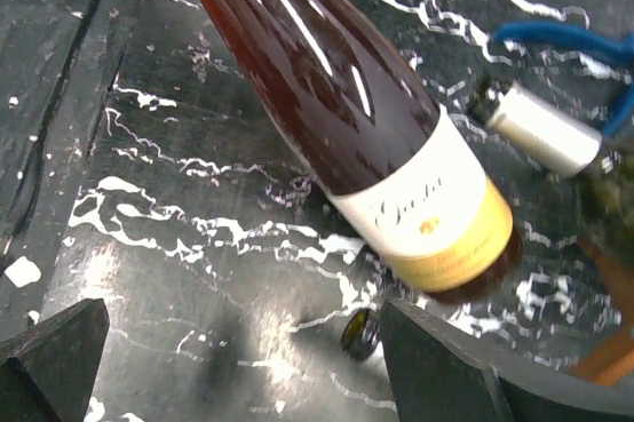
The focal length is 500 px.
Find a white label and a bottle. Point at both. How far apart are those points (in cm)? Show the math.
White label: pixel (434, 190), depth ~ 23.5 cm
Bottle: pixel (359, 119), depth ~ 22.5 cm
Offset across the image ~ 4.9 cm
Depth offset = 23.5 - 22.5 = 1.0 cm
Straight-line distance = sqrt(offset across the image**2 + depth offset**2) = sqrt(4.9**2 + 1.0**2) = 5.0 cm
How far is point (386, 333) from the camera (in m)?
0.145
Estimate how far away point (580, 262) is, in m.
0.355
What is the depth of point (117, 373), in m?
0.311
